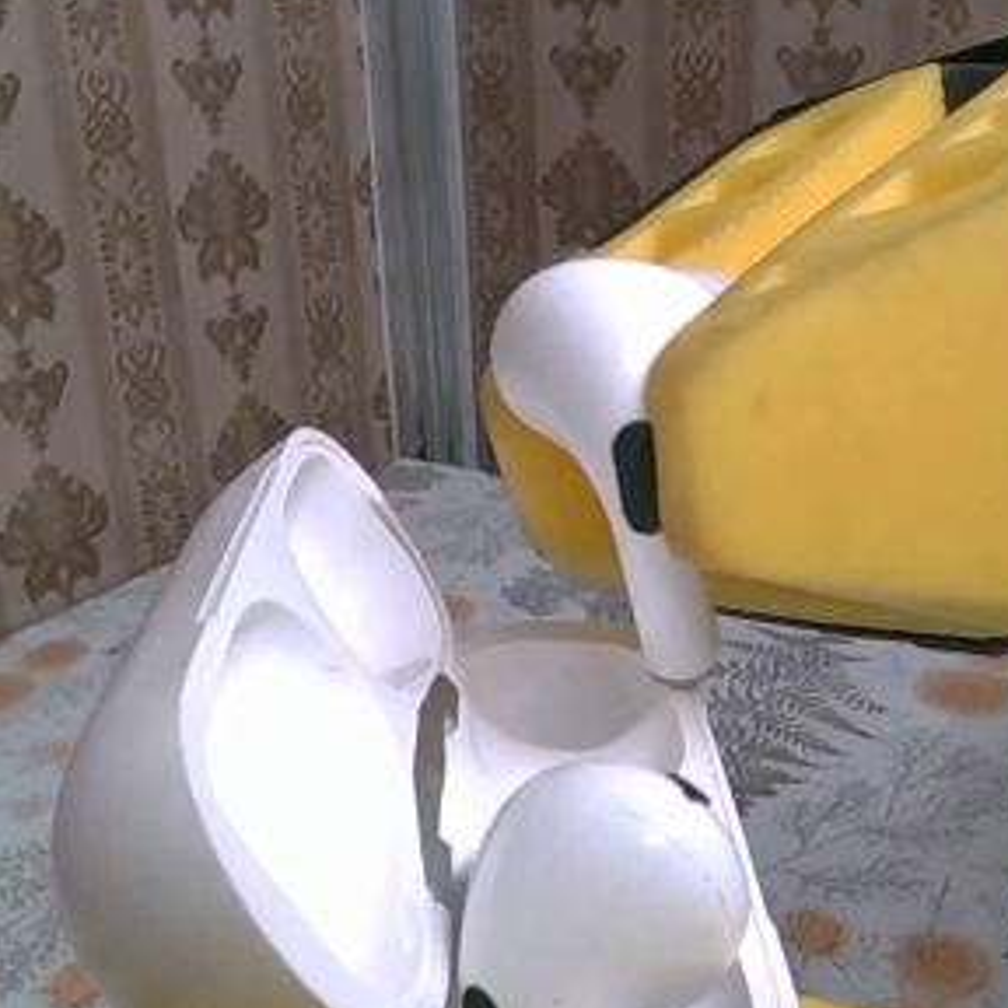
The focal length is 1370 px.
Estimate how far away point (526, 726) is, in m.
0.10
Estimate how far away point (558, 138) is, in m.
0.80
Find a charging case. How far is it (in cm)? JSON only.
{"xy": [253, 890], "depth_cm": 5.8}
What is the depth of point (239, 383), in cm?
77.9
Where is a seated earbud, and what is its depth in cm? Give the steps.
Position in the image: (603, 922)
Edges: (460, 932), (743, 932)
Size in pixels = 743 − 460 = 283 px
Physical size ≈ 1.5 cm
Distance = focal length × physical size / size in pixels = 1370 × 1.5 / 283 = 7.3 cm
